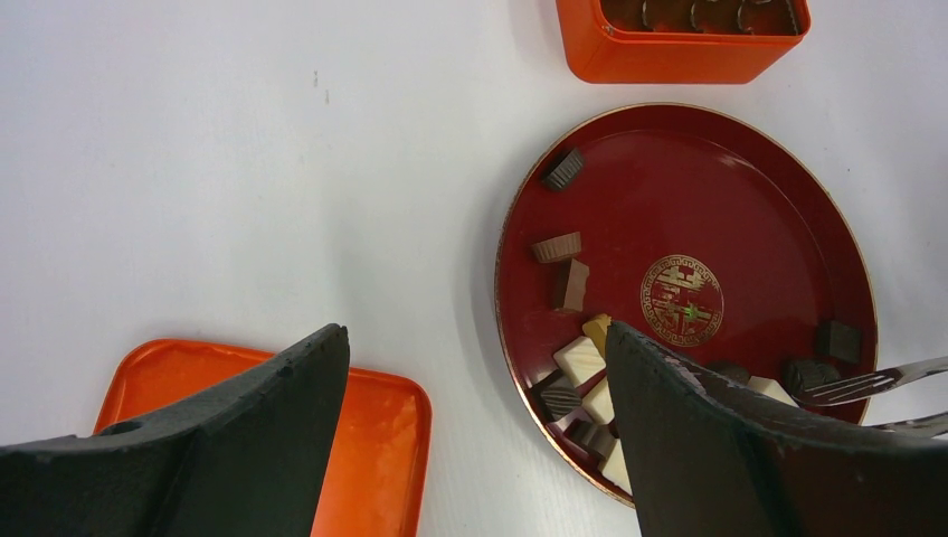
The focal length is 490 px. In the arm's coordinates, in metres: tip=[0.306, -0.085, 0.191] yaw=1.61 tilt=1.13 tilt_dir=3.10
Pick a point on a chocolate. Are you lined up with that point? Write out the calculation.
Chocolate: at (555, 392)
Spot straight below the gripper: (431, 362)
Gap right in the image ≈ 0.080 m
Gap up in the image ≈ -0.019 m
Image right, in the arm's axes = (cos(yaw), sin(yaw)) = (cos(1.61), sin(1.61)) = (-0.039, 0.999)
Image up, in the arm's axes = (-sin(yaw), cos(yaw)) = (-0.999, -0.039)
Move = gap right · image right + gap up · image up = 0.080 · (-0.039, 0.999) + (-0.019) · (-0.999, -0.039) = (0.016, 0.081) m
Target = tip + move = (0.306, -0.085) + (0.016, 0.081) = (0.322, -0.004) m
Length of the move = √(0.016² + 0.081²) = 0.083 m
Lined up (within 0.02 m)? 0.083 ≥ 0.02, so no
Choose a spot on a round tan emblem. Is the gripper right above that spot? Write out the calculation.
Round tan emblem: at (682, 299)
Spot straight below the gripper: (431, 362)
Gap right in the image ≈ 0.187 m
Gap up in the image ≈ 0.049 m
Image right, in the arm's axes = (cos(yaw), sin(yaw)) = (cos(1.61), sin(1.61)) = (-0.039, 0.999)
Image up, in the arm's axes = (-sin(yaw), cos(yaw)) = (-0.999, -0.039)
Move = gap right · image right + gap up · image up = 0.187 · (-0.039, 0.999) + 0.049 · (-0.999, -0.039) = (-0.056, 0.185) m
Target = tip + move = (0.306, -0.085) + (-0.056, 0.185) = (0.250, 0.100) m
Length of the move = √((-0.056)² + 0.185²) = 0.193 m
Lined up (within 0.02 m)? 0.193 ≥ 0.02, so no
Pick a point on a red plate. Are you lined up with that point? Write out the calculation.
Red plate: at (692, 200)
Spot straight below the gripper: (431, 362)
Gap right in the image ≈ 0.204 m
Gap up in the image ≈ 0.128 m
Image right, in the arm's axes = (cos(yaw), sin(yaw)) = (cos(1.61), sin(1.61)) = (-0.039, 0.999)
Image up, in the arm's axes = (-sin(yaw), cos(yaw)) = (-0.999, -0.039)
Move = gap right · image right + gap up · image up = 0.204 · (-0.039, 0.999) + 0.128 · (-0.999, -0.039) = (-0.136, 0.199) m
Target = tip + move = (0.306, -0.085) + (-0.136, 0.199) = (0.170, 0.114) m
Length of the move = √((-0.136)² + 0.199²) = 0.241 m
Lined up (within 0.02 m)? 0.241 ≥ 0.02, so no
